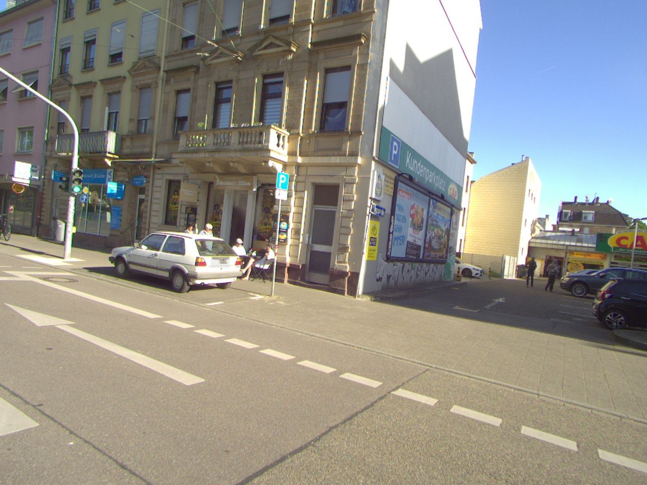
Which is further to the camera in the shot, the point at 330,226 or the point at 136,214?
the point at 136,214

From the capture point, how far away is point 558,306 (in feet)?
49.9

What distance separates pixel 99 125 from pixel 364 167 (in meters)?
14.8

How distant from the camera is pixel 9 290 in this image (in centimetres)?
795

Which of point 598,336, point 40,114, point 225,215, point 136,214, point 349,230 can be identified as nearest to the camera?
point 598,336

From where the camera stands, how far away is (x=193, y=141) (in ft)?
48.7

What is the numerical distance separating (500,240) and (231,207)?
117 ft

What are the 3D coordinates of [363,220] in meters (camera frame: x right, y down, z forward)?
(1.22, -0.65, 12.20)

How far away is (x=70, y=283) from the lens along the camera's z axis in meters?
9.86

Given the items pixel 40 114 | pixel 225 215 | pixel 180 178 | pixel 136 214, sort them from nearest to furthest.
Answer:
1. pixel 225 215
2. pixel 180 178
3. pixel 136 214
4. pixel 40 114

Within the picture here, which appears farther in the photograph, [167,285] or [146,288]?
[167,285]

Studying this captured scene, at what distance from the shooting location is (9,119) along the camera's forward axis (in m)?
25.2

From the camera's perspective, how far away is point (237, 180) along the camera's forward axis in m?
14.5

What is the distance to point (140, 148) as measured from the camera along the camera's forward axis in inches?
715

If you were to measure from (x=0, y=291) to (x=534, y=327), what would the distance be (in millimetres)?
11952

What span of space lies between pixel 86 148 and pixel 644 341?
22.1 meters

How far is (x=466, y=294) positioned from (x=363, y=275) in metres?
6.47

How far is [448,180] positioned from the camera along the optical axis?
62.9 ft

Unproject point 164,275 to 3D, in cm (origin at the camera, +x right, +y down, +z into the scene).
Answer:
(-406, 83, 1031)

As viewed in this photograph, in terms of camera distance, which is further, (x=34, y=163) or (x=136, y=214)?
(x=34, y=163)

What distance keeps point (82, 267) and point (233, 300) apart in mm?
6255

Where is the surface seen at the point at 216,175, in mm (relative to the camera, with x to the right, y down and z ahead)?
(-4027, -2425, 15279)

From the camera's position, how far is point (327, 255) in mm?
13076
